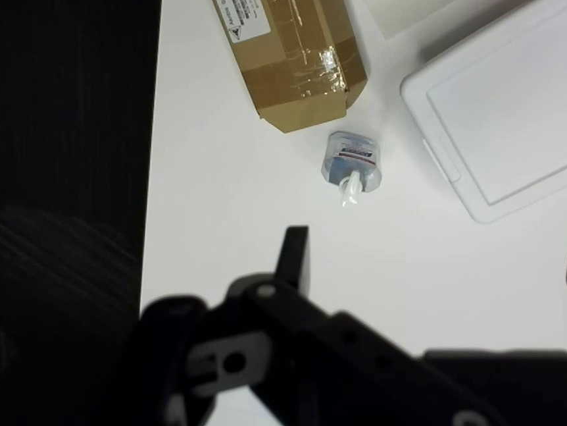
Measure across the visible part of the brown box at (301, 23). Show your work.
True size: about 14.4 cm
Endpoints: (230, 46), (347, 10)
Apparent size = sqrt((347 - 230)^2 + (46 - 10)^2) = 122 px
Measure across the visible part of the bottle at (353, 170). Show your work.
True size: about 7.2 cm
Endpoints: (323, 163), (381, 177)
Apparent size = sqrt((381 - 323)^2 + (177 - 163)^2) = 60 px
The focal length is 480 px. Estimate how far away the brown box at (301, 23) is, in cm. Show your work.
Depth = focal length * true size / apparent size = 480 * 14.4 / 122 = 56.7 cm
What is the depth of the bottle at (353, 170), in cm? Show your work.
Depth = focal length * true size / apparent size = 480 * 7.2 / 60 = 57.6 cm
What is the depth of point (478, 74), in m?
0.508
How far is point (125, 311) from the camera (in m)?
1.773
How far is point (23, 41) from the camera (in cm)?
137.2
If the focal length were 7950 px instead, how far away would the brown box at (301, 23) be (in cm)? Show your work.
Depth = focal length * true size / apparent size = 7950 * 14.4 / 122 = 938.4 cm
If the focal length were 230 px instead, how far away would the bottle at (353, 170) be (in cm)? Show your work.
Depth = focal length * true size / apparent size = 230 * 7.2 / 60 = 27.6 cm
